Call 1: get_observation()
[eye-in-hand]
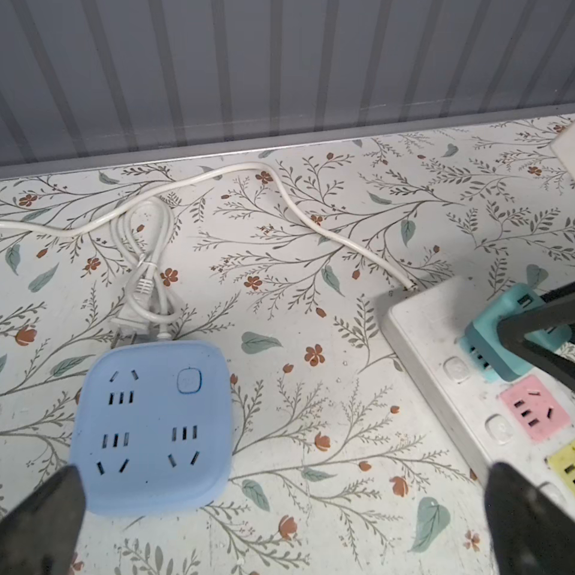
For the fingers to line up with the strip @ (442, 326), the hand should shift 12.1 cm to the right.
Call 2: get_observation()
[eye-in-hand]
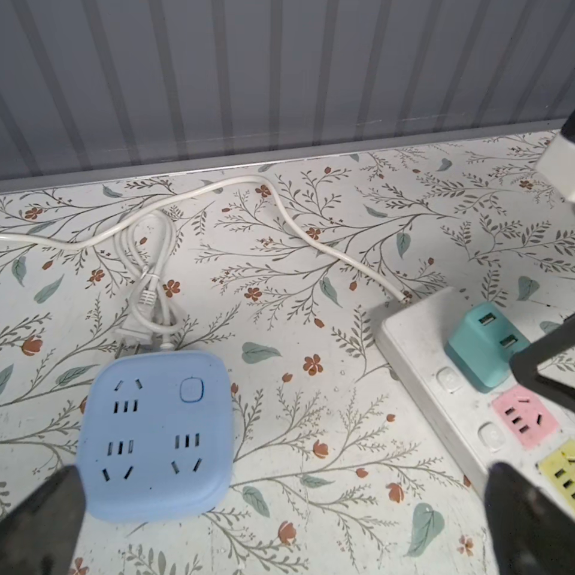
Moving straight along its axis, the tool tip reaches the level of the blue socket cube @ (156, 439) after 12.5 cm.
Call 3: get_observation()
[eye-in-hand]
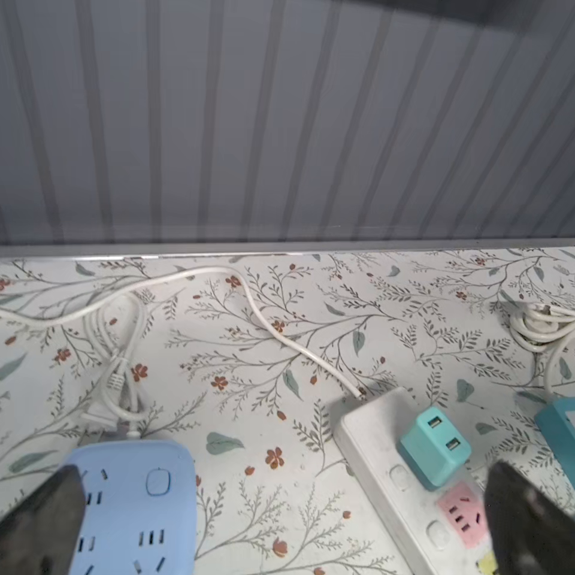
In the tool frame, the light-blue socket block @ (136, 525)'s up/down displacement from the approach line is 17.8 cm down.
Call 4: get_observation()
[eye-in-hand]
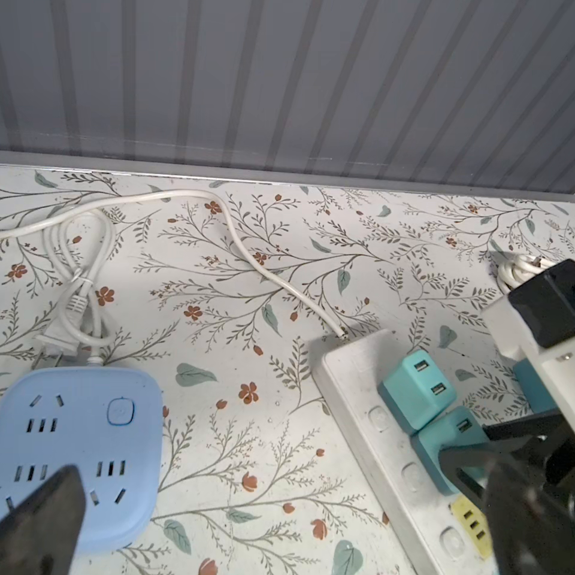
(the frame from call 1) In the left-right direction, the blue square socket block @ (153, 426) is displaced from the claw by 8.0 cm to the left.
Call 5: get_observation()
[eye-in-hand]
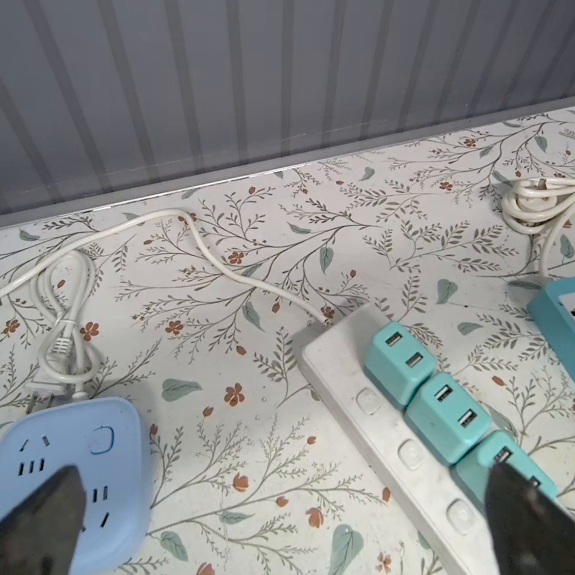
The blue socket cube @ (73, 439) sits 24.1 cm from the gripper's fingertips.
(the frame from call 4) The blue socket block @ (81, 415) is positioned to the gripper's left.
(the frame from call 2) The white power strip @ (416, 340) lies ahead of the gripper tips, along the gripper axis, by 18.7 cm.
